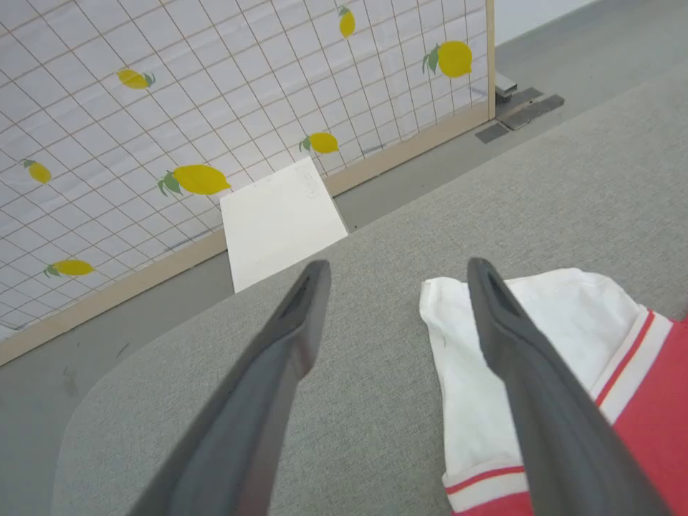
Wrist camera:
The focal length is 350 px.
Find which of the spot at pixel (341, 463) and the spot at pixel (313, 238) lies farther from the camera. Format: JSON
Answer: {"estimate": "spot at pixel (313, 238)"}
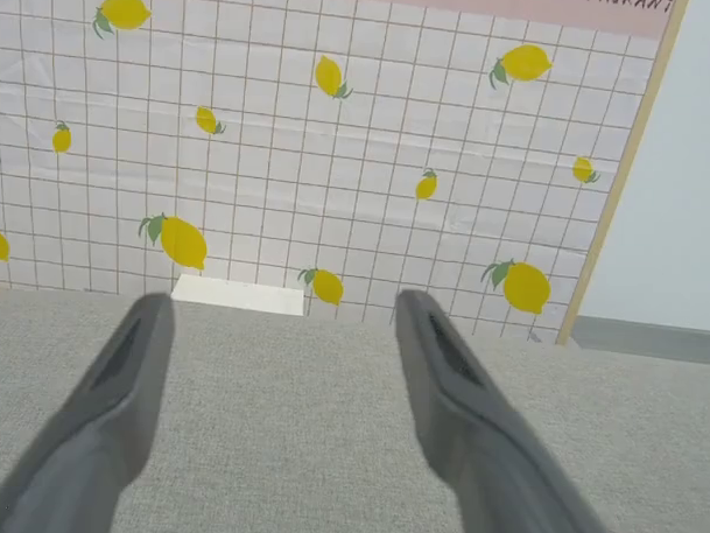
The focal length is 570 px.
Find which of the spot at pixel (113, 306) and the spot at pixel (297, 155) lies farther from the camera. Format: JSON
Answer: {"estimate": "spot at pixel (297, 155)"}
